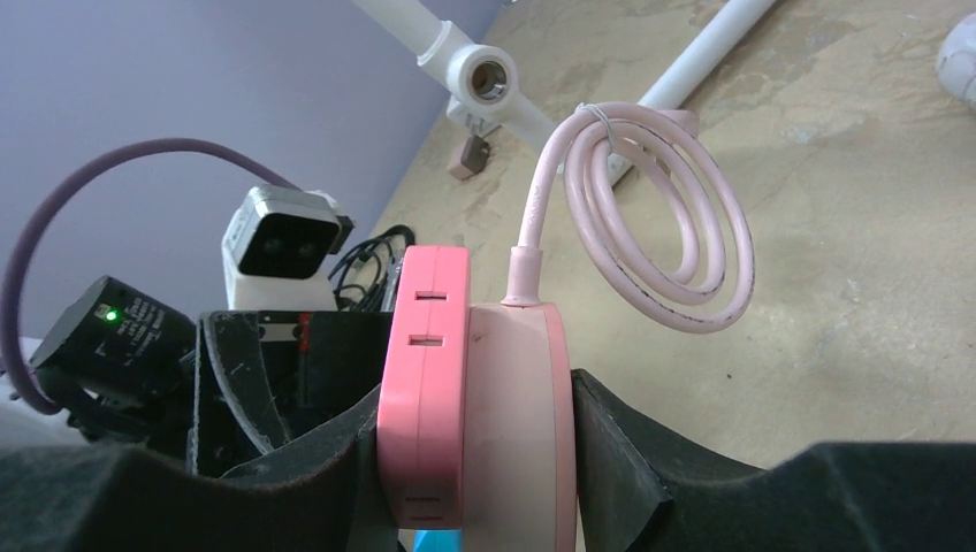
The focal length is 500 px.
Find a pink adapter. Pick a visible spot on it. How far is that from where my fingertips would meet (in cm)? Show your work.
Where the fingertips would meet: at (491, 371), depth ≈ 14.8 cm
Pink adapter: at (421, 391), depth ≈ 10.0 cm
Ahead = object depth - fingertip depth = 10.0 - 14.8 = -4.8 cm
Right of the fingertips ≈ -1.3 cm
Down from the fingertips ≈ -0.4 cm
Total distance = √(ahead² + right² + down²) = √((-4.8)² + (-1.3)² + (-0.4)²) = 5.0 cm
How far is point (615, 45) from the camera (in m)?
0.505
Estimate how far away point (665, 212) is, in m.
0.345
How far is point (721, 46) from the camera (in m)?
0.356
